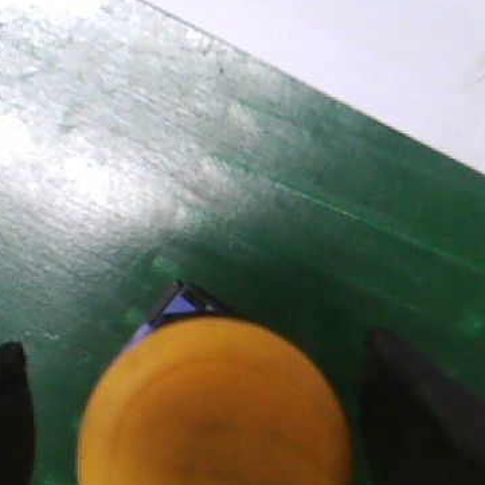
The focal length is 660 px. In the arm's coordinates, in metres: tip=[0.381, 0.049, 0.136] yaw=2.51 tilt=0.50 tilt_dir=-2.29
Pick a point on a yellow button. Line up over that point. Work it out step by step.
Yellow button: pixel (214, 441)
Where the gripper would land: (207, 389)
Offset right in the picture ≈ 0.000 m
Offset up in the picture ≈ -0.005 m
Picture right, in the arm's axes = (cos(yaw), sin(yaw)) = (cos(2.51), sin(2.51)) = (-0.807, 0.590)
Picture up, in the arm's axes = (-sin(yaw), cos(yaw)) = (-0.590, -0.807)
Move = offset right * picture right + offset up * picture up = 0.000 * (-0.807, 0.590) + (-0.005) * (-0.590, -0.807) = (0.003, 0.004) m
New position = tip + move = (0.381, 0.049) + (0.003, 0.004) = (0.384, 0.053) m
Length of the move = sqrt(0.003^2 + 0.004^2) = 0.005 m
Lined up before the move (within 0.02 m)? 0.005 < 0.02, so yes
